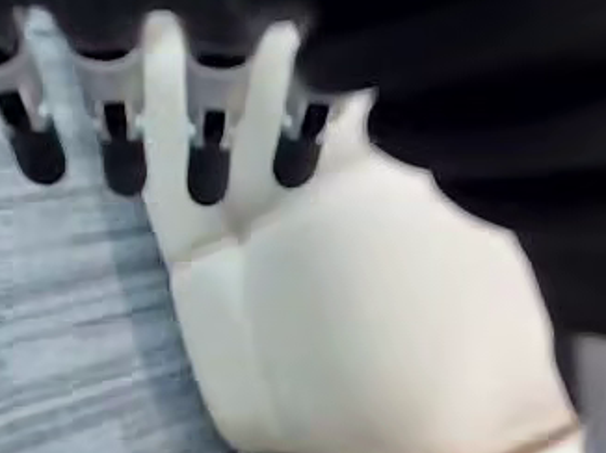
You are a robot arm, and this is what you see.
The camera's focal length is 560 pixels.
| depth of the point at 592,4 (inches) | 2.8 |
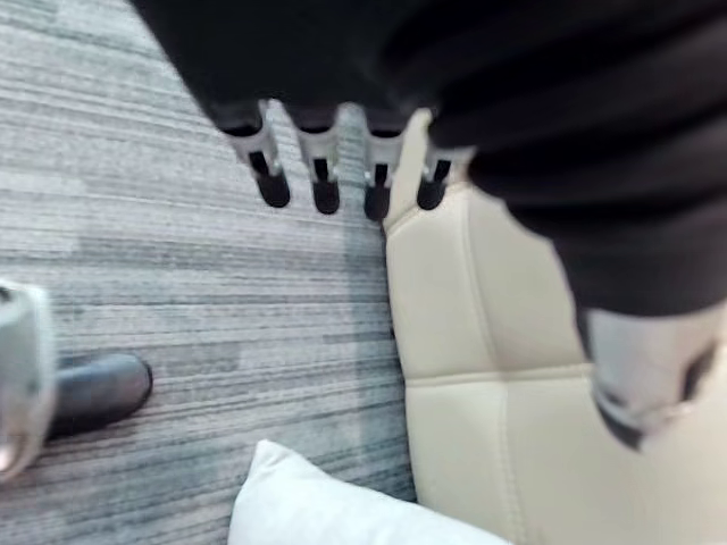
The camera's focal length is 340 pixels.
| depth of the point at 566,228 (inches) | 2.6 |
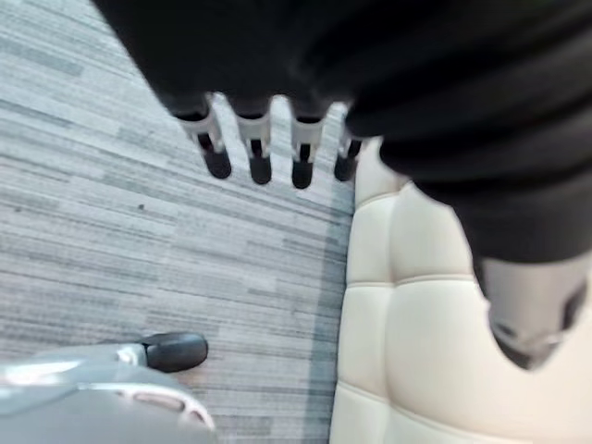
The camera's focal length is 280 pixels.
| depth of the point at 351,152 (inches) | 6.8 |
